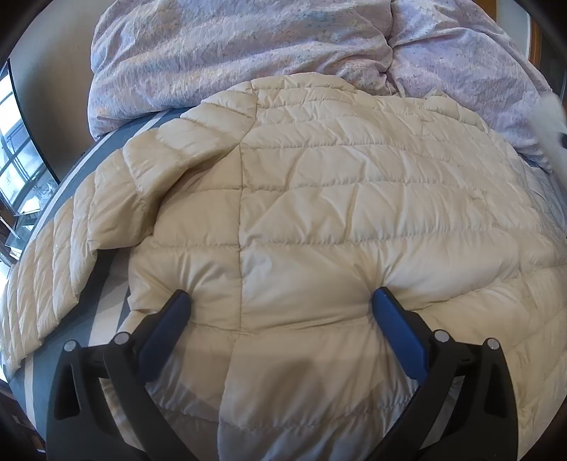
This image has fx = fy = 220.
1. Can you see a heaped lilac duvet?
Yes
2. Point to the spread cream jacket, then give the depth in metres. If it isn't there, say "N/A".
x=337, y=198, 0.131 m
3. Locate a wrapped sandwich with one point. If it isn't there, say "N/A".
N/A
